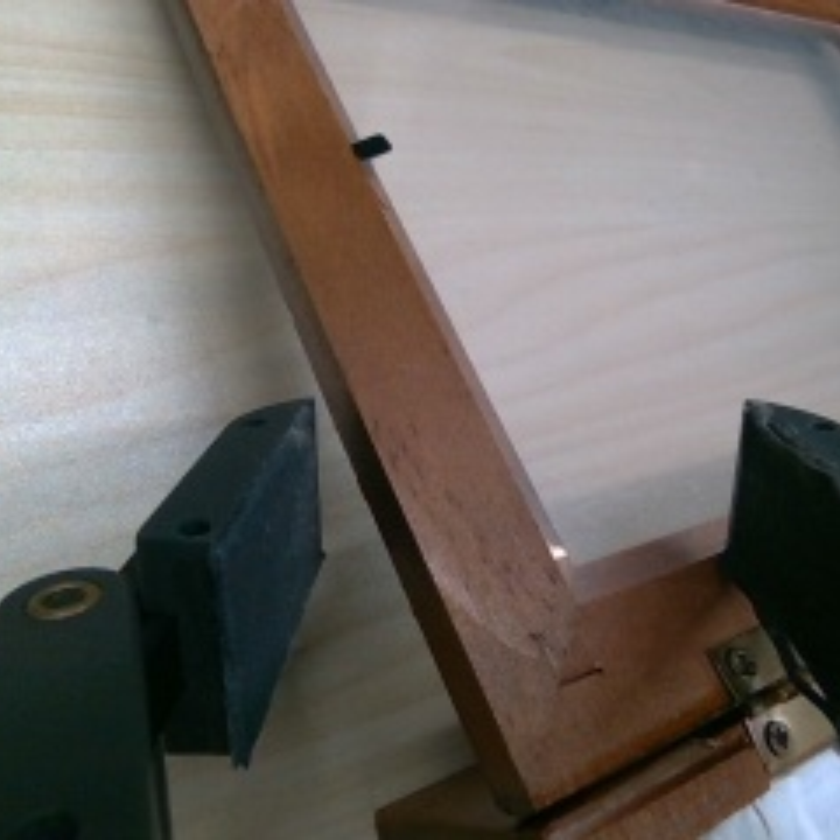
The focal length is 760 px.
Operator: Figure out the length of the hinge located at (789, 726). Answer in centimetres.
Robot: 1.8 centimetres
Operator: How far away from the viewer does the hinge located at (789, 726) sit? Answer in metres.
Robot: 0.095 metres
